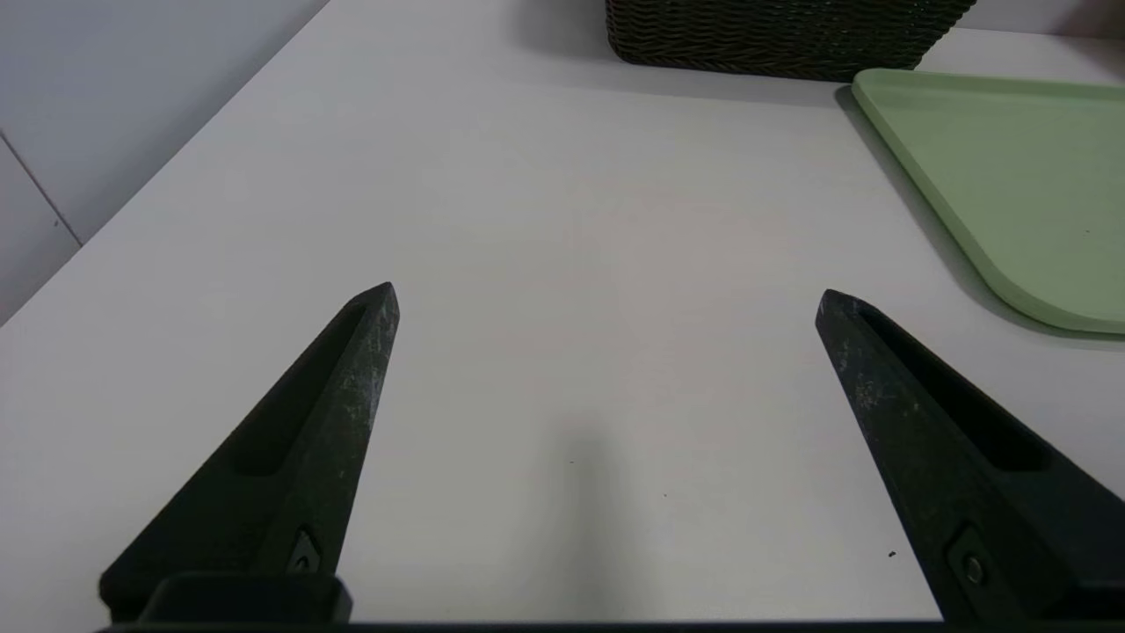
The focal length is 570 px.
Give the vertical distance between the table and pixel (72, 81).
5 cm
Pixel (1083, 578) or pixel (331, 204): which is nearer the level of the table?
pixel (331, 204)
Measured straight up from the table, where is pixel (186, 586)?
11 cm
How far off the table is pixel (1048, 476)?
11 cm
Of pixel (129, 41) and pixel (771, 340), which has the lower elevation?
pixel (771, 340)
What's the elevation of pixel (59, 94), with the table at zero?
5 cm
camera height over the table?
17 cm
